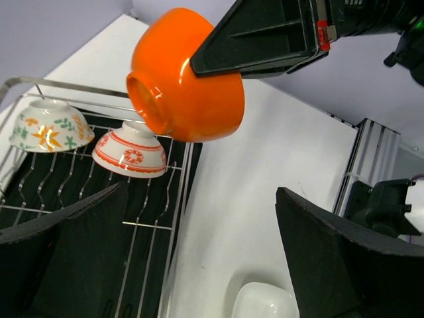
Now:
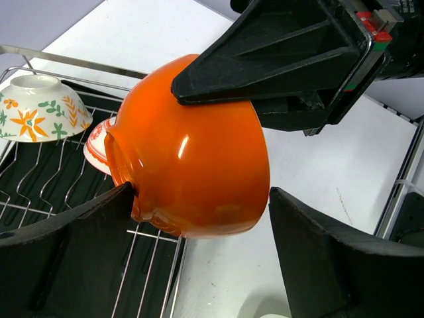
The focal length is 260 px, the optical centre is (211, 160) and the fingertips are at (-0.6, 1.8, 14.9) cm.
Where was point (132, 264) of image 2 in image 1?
[134, 252]
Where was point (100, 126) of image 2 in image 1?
[106, 136]
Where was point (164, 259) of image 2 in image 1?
[161, 245]
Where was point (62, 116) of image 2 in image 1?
[73, 131]
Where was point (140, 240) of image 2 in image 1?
[140, 230]
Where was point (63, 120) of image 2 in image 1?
[74, 134]
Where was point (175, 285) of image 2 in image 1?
[172, 270]
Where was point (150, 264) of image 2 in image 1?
[150, 251]
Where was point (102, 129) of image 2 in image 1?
[108, 138]
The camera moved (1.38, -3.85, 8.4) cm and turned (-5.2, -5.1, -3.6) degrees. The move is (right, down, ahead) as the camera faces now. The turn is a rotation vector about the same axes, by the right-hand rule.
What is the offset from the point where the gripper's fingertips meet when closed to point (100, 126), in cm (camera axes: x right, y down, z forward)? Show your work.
Match in image 1: (106, 136)
Lens distortion: small
With the camera's turn undone = (106, 136) rotated by (5.2, 5.1, 3.6) degrees = (133, 107)
Shift in x = 133 - 100 = 33 px
Pixels from centre = 133 - 211 = -78 px
Depth = (focal length * move right - pixels from centre * move ahead) / shift = (260 * 1.38 - (-78) * 8.4) / 33 = (358.8 - (-655.2)) / 33 = 1014 / 33 = 30.7 cm
Right of the camera = (x - centre x) * depth / focal length = (100 - 211) * 30.7 / 260 = -13.1 cm
Down from the camera = (y - centre y) * depth / focal length = (126 - 160) * 30.7 / 260 = -4.0 cm
Offset = (right, down, depth) - fingertips = (-13.1, -4.0, 30.7) - (-0.6, 1.8, 14.9) = (-12.5, -5.8, 15.8) cm
If I closed now, would that point be between the fingertips? no
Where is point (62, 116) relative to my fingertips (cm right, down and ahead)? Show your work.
Match in image 1: (73, 131)
Lens distortion: small
With the camera's turn undone = (73, 131) rotated by (5.2, 5.1, 3.6) degrees = (102, 101)
Shift in x = 102 - 62 = 40 px
Pixels from centre = 102 - 211 = -109 px
Depth = (focal length * move right - pixels from centre * move ahead) / shift = (260 * 1.38 - (-109) * 8.4) / 40 = (358.8 - (-915.6)) / 40 = 1274.4 / 40 = 31.9 cm
Right of the camera ~ -18.4 cm
Down from the camera ~ -5.4 cm
Offset = (right, down, depth) - fingertips = (-18.4, -5.4, 31.9) - (-0.6, 1.8, 14.9) = (-17.8, -7.2, 17.0) cm
If I closed now, would that point be between the fingertips? no
